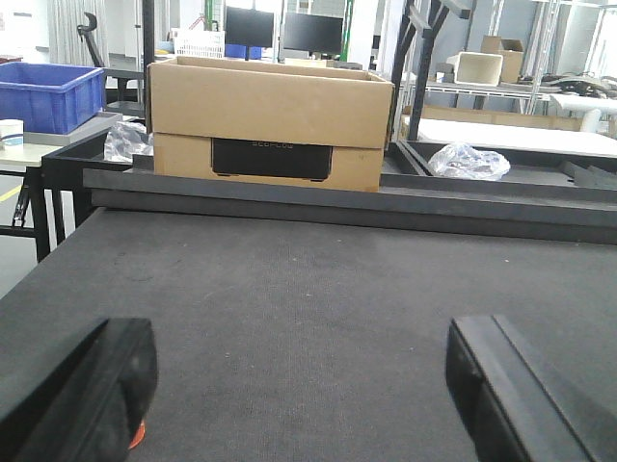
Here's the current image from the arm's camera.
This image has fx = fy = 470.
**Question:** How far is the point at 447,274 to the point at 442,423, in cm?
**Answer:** approx. 34.8 cm

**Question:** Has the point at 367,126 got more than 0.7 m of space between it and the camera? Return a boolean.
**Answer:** true

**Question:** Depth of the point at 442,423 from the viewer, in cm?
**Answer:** approx. 50.4 cm

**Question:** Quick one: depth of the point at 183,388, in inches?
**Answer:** approx. 20.3 in

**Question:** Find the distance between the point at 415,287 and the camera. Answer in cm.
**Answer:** approx. 76.7 cm

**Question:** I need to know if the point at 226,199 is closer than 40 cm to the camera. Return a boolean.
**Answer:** false

